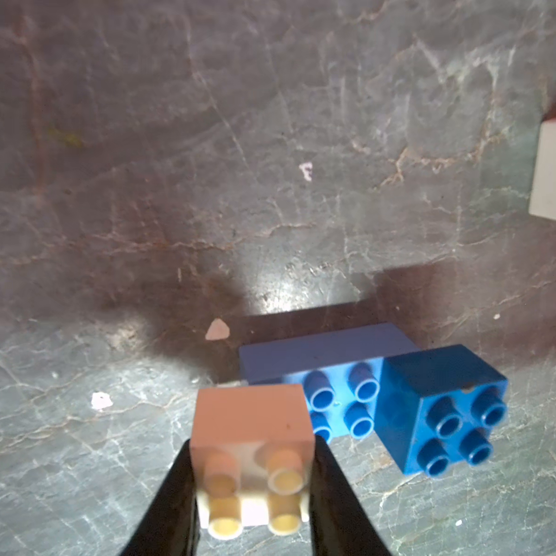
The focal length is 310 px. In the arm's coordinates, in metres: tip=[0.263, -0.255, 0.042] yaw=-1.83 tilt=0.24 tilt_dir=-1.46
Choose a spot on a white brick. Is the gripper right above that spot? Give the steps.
White brick: pixel (249, 427)
Going straight down, the gripper lands at: (254, 453)
Gap right in the picture: about -0.002 m
Gap up in the picture: about 0.016 m
Picture right, in the arm's axes = (cos(yaw), sin(yaw)) = (cos(-1.83), sin(-1.83)) = (-0.256, -0.967)
Picture up, in the arm's axes = (-sin(yaw), cos(yaw)) = (0.967, -0.256)
Move = gap right * picture right + gap up * picture up = -0.002 * (-0.256, -0.967) + 0.016 * (0.967, -0.256) = (0.016, -0.002) m
Target = tip + move = (0.263, -0.255) + (0.016, -0.002) = (0.279, -0.257) m
Length of the move = sqrt(0.016^2 + (-0.002)^2) = 0.016 m
Lined up (within 0.02 m)? 0.016 < 0.02, so yes
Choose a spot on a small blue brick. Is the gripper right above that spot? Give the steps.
Small blue brick: pixel (441, 408)
Going straight down, the gripper lands at: (254, 453)
Gap right in the picture: about 0.057 m
Gap up in the picture: about 0.013 m
Picture right, in the arm's axes = (cos(yaw), sin(yaw)) = (cos(-1.83), sin(-1.83)) = (-0.256, -0.967)
Picture up, in the arm's axes = (-sin(yaw), cos(yaw)) = (0.967, -0.256)
Move = gap right * picture right + gap up * picture up = 0.057 * (-0.256, -0.967) + 0.013 * (0.967, -0.256) = (-0.002, -0.058) m
Target = tip + move = (0.263, -0.255) + (-0.002, -0.058) = (0.261, -0.313) m
Length of the move = sqrt((-0.002)^2 + (-0.058)^2) = 0.058 m
Lined up (within 0.02 m)? 0.058 >= 0.02, so no
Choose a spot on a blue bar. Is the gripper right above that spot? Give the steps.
Blue bar: pixel (337, 386)
Going straight down, the gripper lands at: (254, 453)
Gap right in the picture: about 0.033 m
Gap up in the picture: about 0.009 m
Picture right, in the arm's axes = (cos(yaw), sin(yaw)) = (cos(-1.83), sin(-1.83)) = (-0.256, -0.967)
Picture up, in the arm's axes = (-sin(yaw), cos(yaw)) = (0.967, -0.256)
Move = gap right * picture right + gap up * picture up = 0.033 * (-0.256, -0.967) + 0.009 * (0.967, -0.256) = (0.000, -0.034) m
Target = tip + move = (0.263, -0.255) + (0.000, -0.034) = (0.263, -0.289) m
Length of the move = sqrt(0.000^2 + (-0.034)^2) = 0.034 m
Lined up (within 0.02 m)? 0.034 >= 0.02, so no
